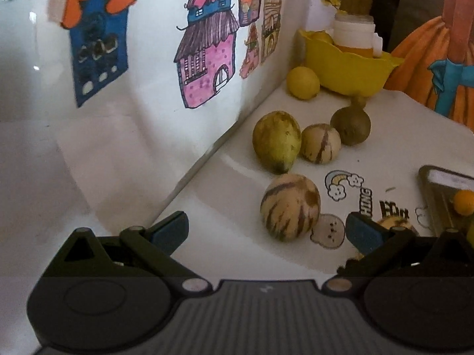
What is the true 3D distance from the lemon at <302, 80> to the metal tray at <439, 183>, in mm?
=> Approximately 268 millimetres.
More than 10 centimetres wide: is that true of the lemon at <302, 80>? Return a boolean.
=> false
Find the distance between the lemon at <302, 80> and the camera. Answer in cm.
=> Estimated at 39.3 centimetres.
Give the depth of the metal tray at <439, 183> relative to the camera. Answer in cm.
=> Approximately 27.8 centimetres.
